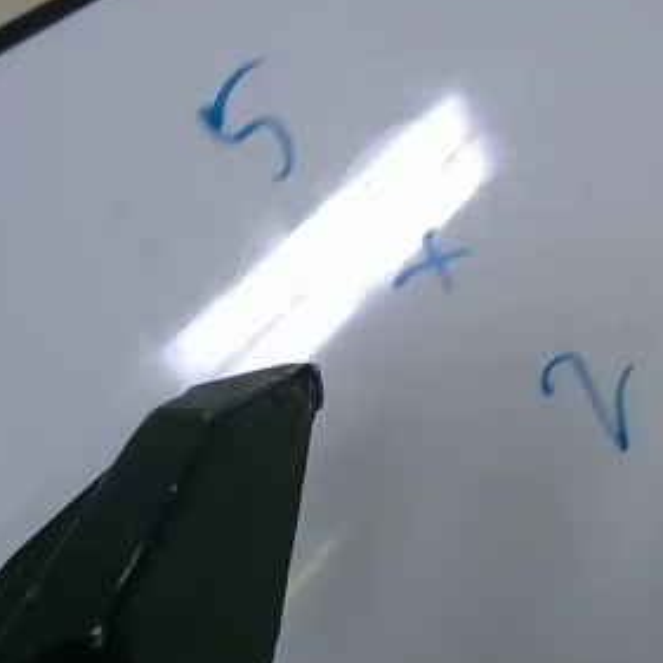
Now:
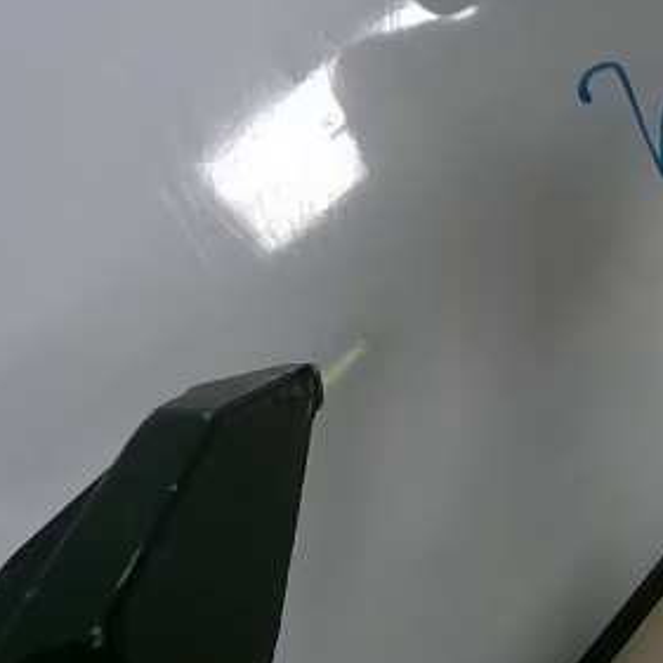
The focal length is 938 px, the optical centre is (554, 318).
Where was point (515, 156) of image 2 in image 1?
[489, 453]
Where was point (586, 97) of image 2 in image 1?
[547, 391]
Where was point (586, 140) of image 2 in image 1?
[551, 428]
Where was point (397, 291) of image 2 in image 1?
[394, 595]
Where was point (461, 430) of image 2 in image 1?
out of view
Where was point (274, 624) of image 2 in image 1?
on the gripper
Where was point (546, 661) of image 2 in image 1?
out of view
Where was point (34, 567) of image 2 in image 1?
on the gripper
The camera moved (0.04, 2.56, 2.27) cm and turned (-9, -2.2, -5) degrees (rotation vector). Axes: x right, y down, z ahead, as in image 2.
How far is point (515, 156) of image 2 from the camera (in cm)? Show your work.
In image 1: (489, 453)
Lens distortion: small
With the camera's turn undone = (489, 453) rotated by (9, 2.2, 5) degrees = (521, 300)
Parallax in y = 300 - 156 = 144 px
Pixels from centre = 300 - 318 = -18 px
Depth = (focal length * move down - pixels from centre * move ahead) / parallax = (938 * 2.56 - (-18) * 2.27) / 144 = (2401.28 - (-40.86)) / 144 = 2442.14 / 144 = 17.0 cm
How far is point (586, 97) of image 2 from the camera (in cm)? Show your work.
In image 1: (547, 391)
Lens distortion: small
With the camera's turn undone = (547, 391) rotated by (9, 2.2, 5) degrees = (583, 244)
Parallax in y = 244 - 97 = 147 px
Pixels from centre = 244 - 318 = -74 px
Depth = (focal length * move down - pixels from centre * move ahead) / parallax = (938 * 2.56 - (-74) * 2.27) / 147 = (2401.28 - (-167.98)) / 147 = 2569.26 / 147 = 17.5 cm
